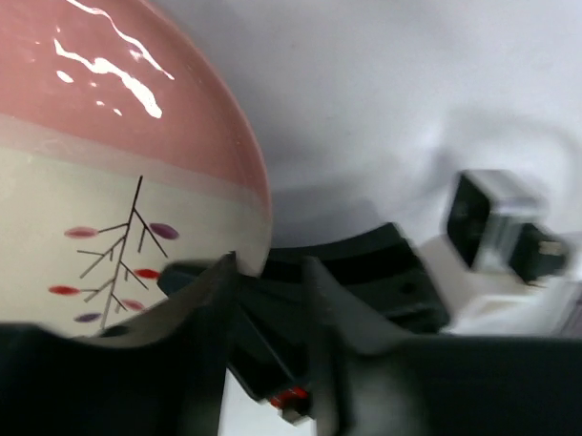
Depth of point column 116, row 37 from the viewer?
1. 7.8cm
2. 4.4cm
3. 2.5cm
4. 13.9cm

4. 13.9cm

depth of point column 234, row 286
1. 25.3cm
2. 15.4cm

2. 15.4cm

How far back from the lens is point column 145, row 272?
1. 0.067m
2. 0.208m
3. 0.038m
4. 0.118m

2. 0.208m

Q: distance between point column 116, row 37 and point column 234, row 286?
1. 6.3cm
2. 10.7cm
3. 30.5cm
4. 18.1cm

2. 10.7cm

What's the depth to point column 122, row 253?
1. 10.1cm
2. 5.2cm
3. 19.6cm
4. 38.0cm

3. 19.6cm

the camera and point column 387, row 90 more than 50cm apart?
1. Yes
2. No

2. No

